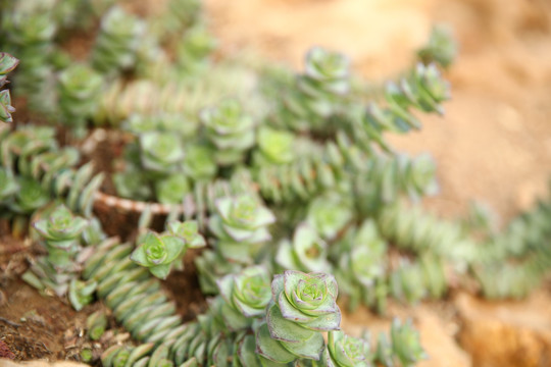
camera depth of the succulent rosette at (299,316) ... 29.0 cm
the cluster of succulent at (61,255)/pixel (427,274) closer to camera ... The cluster of succulent at (61,255)
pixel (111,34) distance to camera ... 43.3 cm
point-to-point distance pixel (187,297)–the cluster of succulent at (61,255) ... 7.0 cm
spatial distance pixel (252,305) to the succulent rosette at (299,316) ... 3.8 cm
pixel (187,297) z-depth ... 37.8 cm
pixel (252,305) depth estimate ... 32.3 cm
